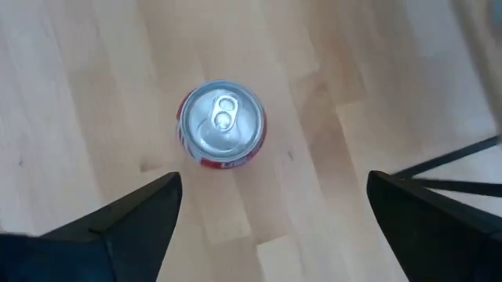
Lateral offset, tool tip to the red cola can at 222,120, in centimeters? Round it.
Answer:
3 centimeters to the left.
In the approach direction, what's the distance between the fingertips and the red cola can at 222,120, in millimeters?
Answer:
57 millimeters.
